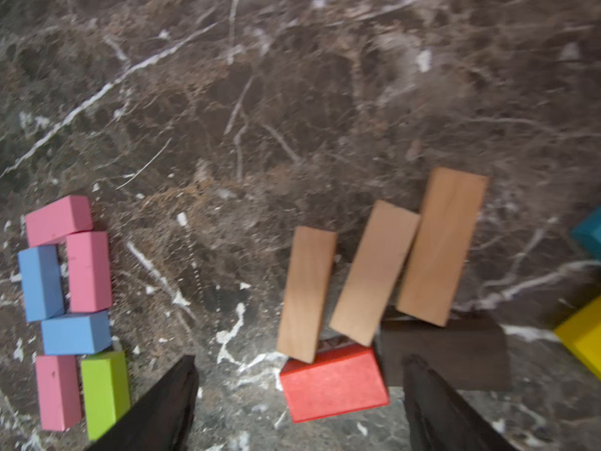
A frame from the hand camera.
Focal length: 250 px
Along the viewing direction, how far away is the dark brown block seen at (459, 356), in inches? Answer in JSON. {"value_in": 5.1}
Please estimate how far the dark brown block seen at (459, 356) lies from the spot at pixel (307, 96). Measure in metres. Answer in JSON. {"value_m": 0.166}
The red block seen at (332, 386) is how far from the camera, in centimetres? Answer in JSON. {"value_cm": 14.8}
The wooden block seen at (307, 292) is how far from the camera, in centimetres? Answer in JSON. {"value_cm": 15.3}
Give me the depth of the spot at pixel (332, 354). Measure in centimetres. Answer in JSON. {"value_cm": 15.4}
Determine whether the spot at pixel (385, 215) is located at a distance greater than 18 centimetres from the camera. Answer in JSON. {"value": false}
